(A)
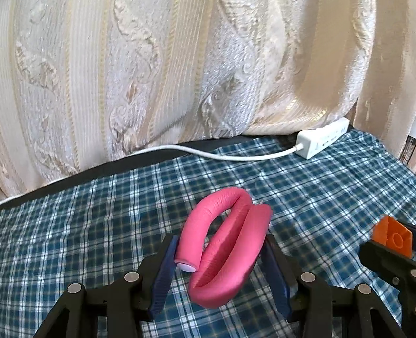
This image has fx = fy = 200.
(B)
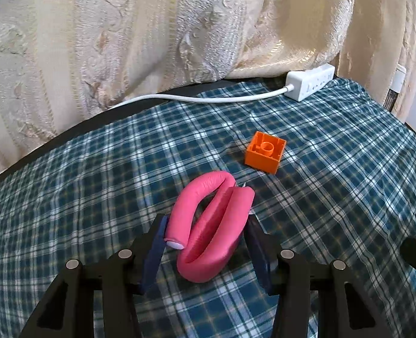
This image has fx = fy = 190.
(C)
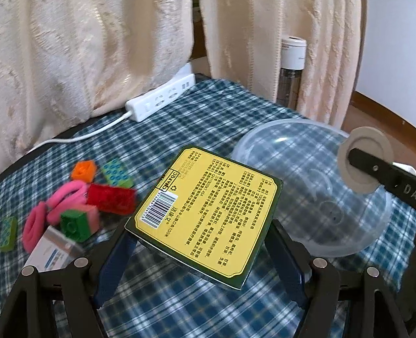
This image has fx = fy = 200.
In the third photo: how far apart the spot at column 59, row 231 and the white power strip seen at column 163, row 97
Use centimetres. 33.3 centimetres
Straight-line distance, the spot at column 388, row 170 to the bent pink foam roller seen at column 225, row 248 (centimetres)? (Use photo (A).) 39.3 centimetres
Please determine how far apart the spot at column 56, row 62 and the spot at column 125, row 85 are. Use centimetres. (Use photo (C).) 17.5 centimetres
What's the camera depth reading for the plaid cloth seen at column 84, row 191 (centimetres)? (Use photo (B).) 16.9 centimetres
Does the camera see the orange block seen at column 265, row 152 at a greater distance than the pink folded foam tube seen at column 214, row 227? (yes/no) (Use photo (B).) yes
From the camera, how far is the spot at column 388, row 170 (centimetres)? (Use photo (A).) 28.4 centimetres
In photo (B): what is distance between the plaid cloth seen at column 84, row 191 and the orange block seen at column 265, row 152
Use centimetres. 19.0 centimetres
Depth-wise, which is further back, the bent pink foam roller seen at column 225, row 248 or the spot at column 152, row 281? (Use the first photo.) the bent pink foam roller seen at column 225, row 248
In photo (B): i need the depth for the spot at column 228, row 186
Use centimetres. 13.3 centimetres
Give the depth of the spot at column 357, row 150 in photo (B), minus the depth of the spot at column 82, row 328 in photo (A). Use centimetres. 13.8 centimetres
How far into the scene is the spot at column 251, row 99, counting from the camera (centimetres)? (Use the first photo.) 29.1 centimetres
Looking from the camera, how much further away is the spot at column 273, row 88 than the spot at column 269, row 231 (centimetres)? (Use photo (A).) 14.3 centimetres
